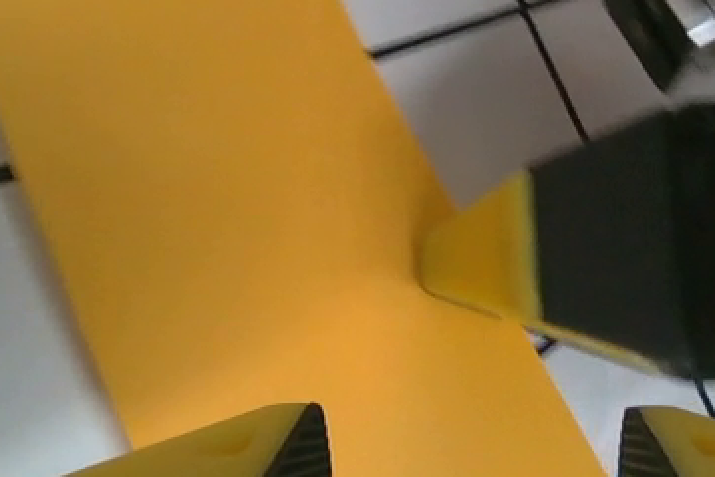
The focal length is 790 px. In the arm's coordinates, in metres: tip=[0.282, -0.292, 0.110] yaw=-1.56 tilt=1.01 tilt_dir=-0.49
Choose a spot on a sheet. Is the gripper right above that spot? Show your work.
Sheet: at (209, 171)
Where the gripper would land: (188, 451)
Gap right in the picture ≈ -0.003 m
Gap up in the picture ≈ 0.063 m
Picture right, in the arm's axes = (cos(yaw), sin(yaw)) = (cos(-1.56), sin(-1.56)) = (0.011, -1.000)
Picture up, in the arm's axes = (-sin(yaw), cos(yaw)) = (1.000, 0.011)
Move = gap right × picture right + gap up × picture up = -0.003 × (0.011, -1.000) + 0.063 × (1.000, 0.011) = (0.063, 0.004) m
Target = tip + move = (0.282, -0.292) + (0.063, 0.004) = (0.345, -0.288) m
Length of the move = √(0.063² + 0.004²) = 0.063 m
Lined up (within 0.02 m)? 0.063 ≥ 0.02, so no
